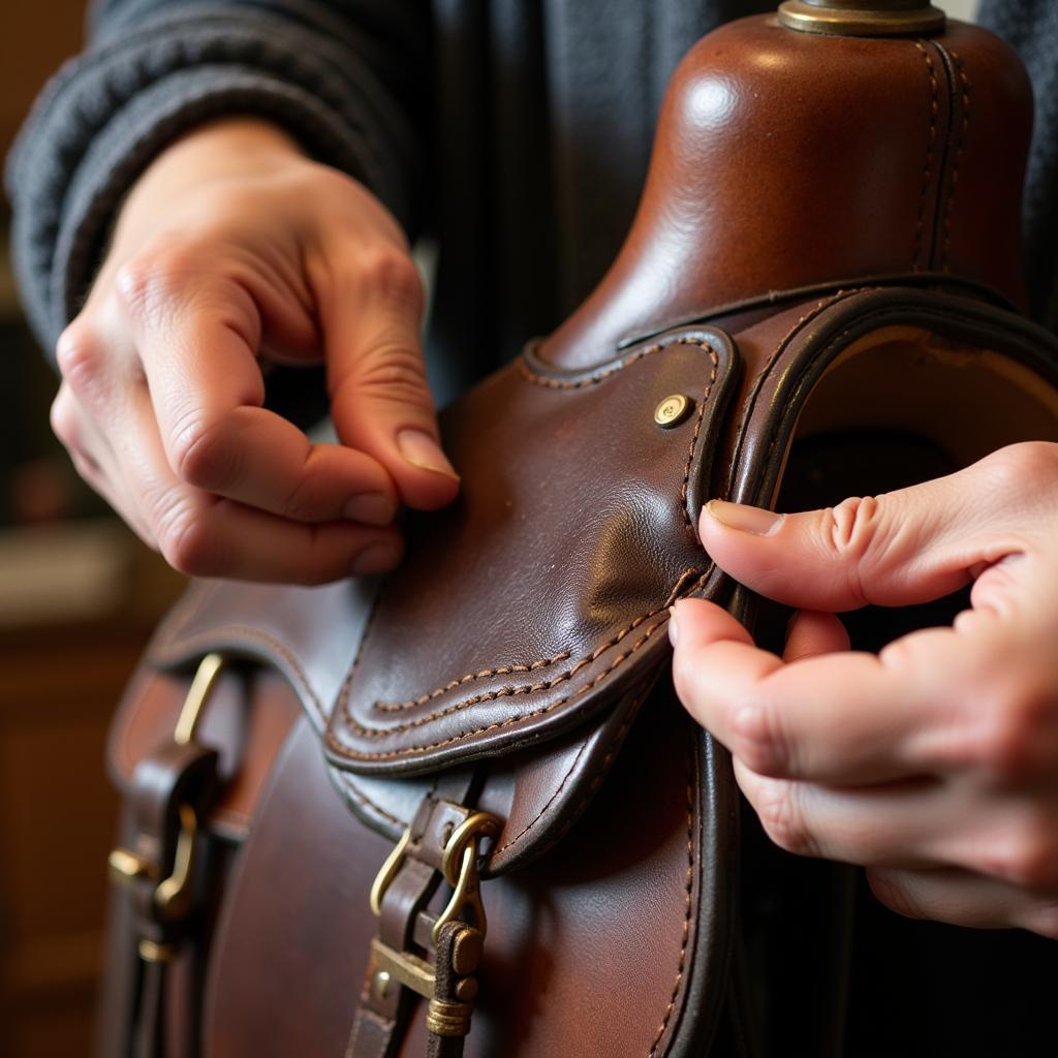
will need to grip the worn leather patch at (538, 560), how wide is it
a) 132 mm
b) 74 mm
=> b) 74 mm
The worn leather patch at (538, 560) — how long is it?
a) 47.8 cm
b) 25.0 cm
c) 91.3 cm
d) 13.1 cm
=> d) 13.1 cm
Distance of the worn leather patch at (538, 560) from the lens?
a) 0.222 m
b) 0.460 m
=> b) 0.460 m
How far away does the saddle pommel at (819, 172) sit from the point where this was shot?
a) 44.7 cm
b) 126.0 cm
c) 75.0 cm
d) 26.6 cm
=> a) 44.7 cm
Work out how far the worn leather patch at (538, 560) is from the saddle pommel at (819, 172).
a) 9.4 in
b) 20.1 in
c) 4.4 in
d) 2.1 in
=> c) 4.4 in
